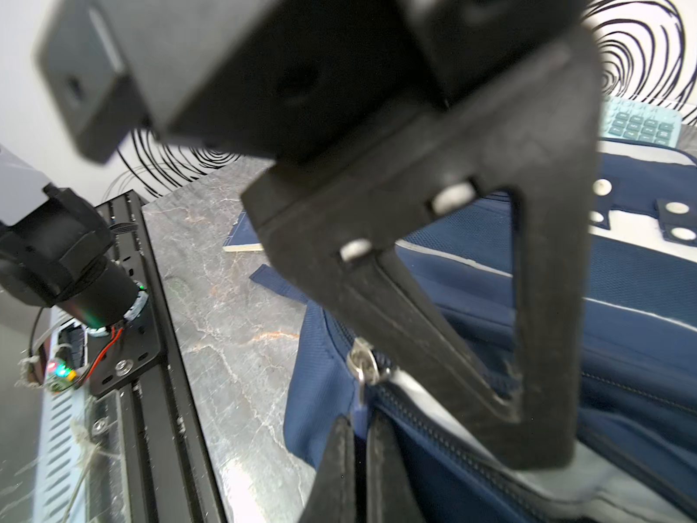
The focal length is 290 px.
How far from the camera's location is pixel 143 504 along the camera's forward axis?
23.6cm

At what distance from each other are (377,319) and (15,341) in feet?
1.75

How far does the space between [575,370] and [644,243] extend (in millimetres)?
213

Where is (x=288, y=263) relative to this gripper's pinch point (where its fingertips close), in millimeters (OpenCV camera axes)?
(-15, -50, -31)

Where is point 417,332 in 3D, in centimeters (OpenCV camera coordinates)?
(1.7, 1.6, 6.9)

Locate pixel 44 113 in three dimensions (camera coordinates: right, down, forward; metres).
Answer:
(-0.478, -0.219, 0.475)

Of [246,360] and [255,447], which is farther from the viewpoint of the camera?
[246,360]

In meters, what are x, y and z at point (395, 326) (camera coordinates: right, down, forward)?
(0.011, 0.014, 0.066)

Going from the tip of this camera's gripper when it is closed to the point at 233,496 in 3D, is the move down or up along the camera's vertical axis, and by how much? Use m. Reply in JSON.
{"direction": "down", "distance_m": 0.118}

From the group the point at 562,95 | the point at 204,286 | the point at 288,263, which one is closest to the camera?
the point at 562,95

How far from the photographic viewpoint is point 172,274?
0.41 meters

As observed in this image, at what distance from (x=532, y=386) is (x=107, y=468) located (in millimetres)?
344

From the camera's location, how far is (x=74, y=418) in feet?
0.95

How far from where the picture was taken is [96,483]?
251 millimetres

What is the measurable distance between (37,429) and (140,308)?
0.427 ft

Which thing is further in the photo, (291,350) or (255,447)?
(291,350)

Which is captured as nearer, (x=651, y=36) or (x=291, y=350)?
(x=291, y=350)

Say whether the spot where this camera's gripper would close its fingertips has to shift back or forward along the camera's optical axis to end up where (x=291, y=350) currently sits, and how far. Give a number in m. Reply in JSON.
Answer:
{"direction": "forward", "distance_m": 0.202}

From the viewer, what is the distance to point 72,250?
28.5cm

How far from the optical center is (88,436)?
10.88 inches

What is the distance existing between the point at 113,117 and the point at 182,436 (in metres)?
0.31

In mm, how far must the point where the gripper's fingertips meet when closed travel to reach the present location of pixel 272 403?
198

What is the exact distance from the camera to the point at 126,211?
540 millimetres

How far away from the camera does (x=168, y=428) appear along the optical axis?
0.890ft

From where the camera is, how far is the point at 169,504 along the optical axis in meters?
0.23

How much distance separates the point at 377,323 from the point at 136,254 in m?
0.48

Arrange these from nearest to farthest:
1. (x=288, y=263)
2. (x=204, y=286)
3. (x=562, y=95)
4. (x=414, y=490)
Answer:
(x=562, y=95) < (x=288, y=263) < (x=414, y=490) < (x=204, y=286)
